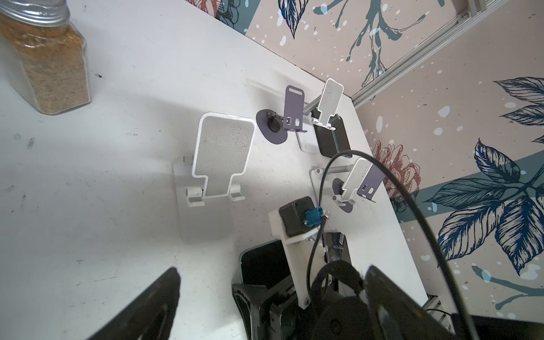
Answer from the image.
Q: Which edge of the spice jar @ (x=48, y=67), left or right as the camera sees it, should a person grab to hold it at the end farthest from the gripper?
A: Left.
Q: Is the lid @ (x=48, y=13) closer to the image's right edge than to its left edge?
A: No.
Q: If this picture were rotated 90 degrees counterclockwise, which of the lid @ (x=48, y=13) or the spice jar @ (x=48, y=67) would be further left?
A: The lid.
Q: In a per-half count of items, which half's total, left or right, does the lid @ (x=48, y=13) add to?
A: Left.
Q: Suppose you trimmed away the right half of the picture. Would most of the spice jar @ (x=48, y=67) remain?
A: Yes.
